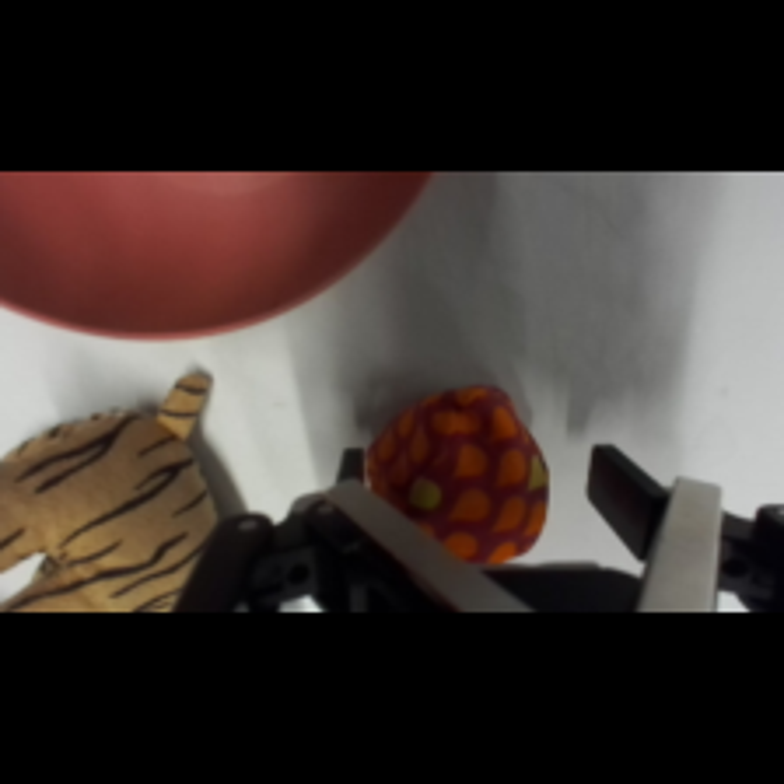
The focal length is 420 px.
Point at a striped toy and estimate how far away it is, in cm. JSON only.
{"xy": [96, 498], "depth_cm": 13.6}
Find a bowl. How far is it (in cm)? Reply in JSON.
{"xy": [194, 246], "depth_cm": 13.4}
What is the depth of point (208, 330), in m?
0.106
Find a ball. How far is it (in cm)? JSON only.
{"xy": [460, 474], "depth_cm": 12.9}
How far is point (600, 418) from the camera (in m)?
0.170
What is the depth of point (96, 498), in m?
0.136
